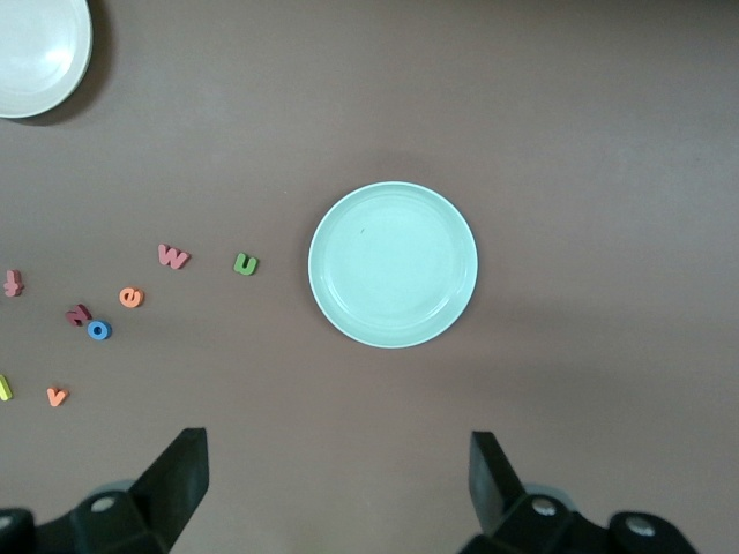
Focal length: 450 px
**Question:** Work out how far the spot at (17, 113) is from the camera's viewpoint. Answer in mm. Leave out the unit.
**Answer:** 508

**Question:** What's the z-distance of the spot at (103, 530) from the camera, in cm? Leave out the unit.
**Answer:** 9.7

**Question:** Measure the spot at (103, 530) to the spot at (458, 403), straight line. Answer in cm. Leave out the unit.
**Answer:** 52.9

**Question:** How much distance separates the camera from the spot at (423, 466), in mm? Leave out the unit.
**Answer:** 604

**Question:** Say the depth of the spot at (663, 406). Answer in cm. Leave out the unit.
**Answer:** 58.1

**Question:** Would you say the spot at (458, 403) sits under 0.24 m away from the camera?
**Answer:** no

